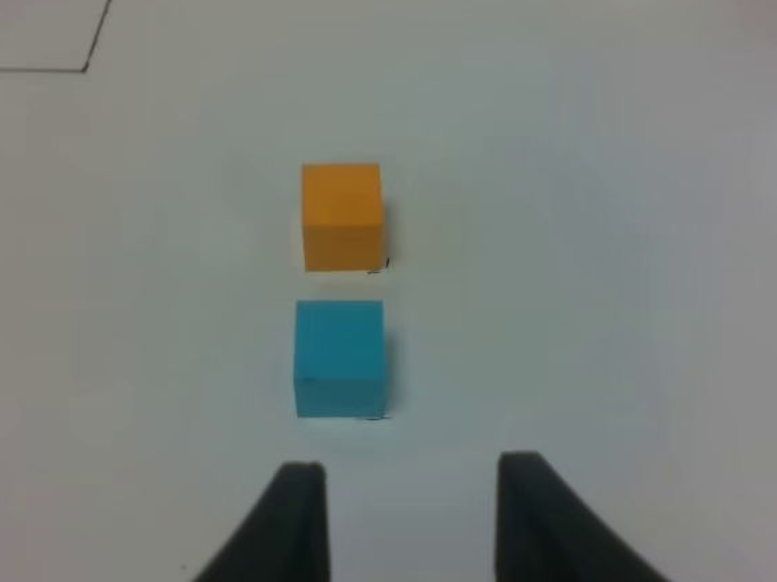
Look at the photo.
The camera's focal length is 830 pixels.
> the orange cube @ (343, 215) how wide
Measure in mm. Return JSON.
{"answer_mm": 41}
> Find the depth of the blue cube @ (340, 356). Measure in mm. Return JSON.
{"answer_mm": 366}
